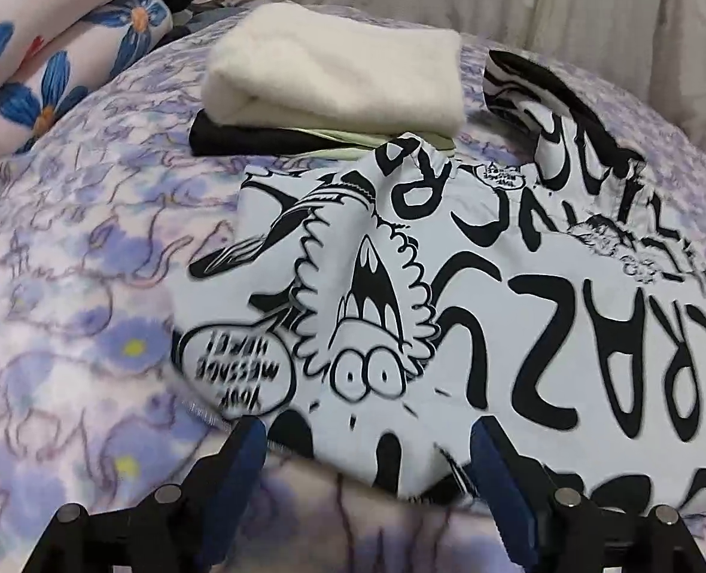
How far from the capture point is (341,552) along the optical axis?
0.13 metres

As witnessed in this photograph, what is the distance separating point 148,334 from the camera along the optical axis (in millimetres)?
189

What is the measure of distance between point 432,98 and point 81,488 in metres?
0.39

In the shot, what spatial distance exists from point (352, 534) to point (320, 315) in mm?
100

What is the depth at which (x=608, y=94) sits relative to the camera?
2.451 feet

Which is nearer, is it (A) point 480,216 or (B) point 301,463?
(B) point 301,463

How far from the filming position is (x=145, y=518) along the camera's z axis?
59 millimetres

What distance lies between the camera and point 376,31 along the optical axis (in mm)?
373

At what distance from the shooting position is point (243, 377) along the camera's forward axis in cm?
14.2

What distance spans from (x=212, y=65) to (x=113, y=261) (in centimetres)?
21.7

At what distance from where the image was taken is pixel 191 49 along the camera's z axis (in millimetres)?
556

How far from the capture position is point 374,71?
32.4 cm

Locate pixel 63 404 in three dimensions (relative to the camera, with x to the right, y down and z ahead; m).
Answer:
(-0.162, 0.059, 0.150)

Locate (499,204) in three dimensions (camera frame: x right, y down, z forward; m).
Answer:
(0.120, -0.070, 0.286)

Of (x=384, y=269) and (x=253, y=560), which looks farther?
(x=384, y=269)

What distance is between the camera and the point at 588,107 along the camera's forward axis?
0.33m

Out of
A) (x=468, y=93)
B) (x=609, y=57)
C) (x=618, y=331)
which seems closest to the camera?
(x=618, y=331)

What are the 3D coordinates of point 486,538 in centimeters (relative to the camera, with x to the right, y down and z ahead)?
(6.0, 11.2, 12.9)

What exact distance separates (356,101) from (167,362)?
0.896 ft

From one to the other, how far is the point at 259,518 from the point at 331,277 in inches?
4.58

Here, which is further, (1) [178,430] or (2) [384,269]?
(2) [384,269]

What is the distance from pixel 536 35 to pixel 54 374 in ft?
4.75

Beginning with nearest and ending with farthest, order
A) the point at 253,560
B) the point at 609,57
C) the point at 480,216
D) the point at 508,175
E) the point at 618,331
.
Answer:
the point at 253,560, the point at 618,331, the point at 480,216, the point at 508,175, the point at 609,57
